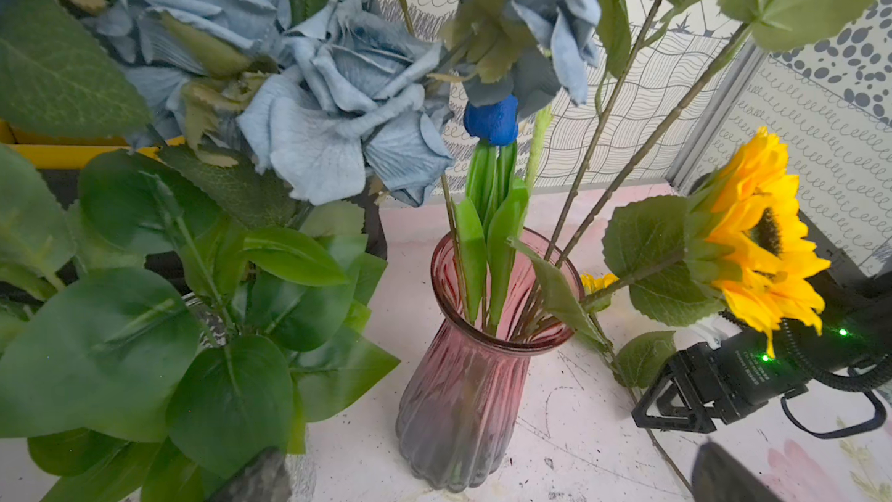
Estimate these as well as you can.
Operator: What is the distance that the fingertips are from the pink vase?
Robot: 20.0 cm
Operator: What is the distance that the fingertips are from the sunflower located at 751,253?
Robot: 12.2 cm
